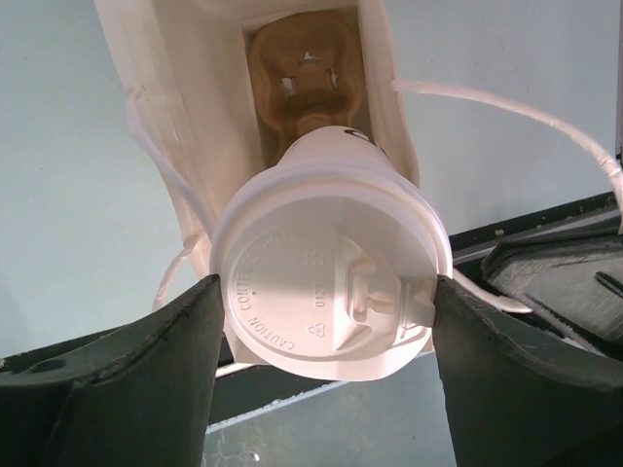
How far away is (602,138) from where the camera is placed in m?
0.600

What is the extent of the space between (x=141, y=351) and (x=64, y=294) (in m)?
0.417

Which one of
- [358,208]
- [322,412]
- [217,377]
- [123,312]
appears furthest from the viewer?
[322,412]

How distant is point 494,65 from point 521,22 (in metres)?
0.065

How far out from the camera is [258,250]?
0.454 feet

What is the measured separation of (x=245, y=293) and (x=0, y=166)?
376 mm

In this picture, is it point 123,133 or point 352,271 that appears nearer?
point 352,271

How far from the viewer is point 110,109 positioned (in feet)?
1.356

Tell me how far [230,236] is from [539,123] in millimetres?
565

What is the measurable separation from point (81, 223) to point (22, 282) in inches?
3.18

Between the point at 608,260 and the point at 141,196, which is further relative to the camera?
the point at 141,196

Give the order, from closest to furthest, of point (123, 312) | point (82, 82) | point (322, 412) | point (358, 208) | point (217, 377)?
1. point (358, 208)
2. point (82, 82)
3. point (123, 312)
4. point (217, 377)
5. point (322, 412)

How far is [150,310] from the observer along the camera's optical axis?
467mm

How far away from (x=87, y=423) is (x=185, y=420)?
0.045 metres

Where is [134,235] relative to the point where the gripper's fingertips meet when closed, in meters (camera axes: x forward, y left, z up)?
(0.296, 0.190, 0.016)

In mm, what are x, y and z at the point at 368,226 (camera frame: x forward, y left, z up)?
(132, -18, 2)

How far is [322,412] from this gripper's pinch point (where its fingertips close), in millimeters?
462

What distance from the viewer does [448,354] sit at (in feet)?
0.402

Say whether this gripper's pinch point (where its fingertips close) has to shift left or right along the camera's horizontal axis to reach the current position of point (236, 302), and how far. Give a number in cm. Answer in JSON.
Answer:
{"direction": "left", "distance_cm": 3.2}

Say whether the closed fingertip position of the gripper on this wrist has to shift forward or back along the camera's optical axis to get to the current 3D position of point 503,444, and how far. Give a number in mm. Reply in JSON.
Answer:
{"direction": "back", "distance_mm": 66}

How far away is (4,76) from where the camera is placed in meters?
0.384

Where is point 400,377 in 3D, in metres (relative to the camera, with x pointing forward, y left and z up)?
(0.581, -0.126, -0.202)

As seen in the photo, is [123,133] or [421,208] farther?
[123,133]

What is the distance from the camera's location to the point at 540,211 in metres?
0.598

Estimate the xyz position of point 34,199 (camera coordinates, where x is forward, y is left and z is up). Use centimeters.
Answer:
(41.2, 26.5, 3.2)

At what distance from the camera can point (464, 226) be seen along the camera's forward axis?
0.565 metres

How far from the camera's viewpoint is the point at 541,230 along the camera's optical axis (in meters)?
0.605
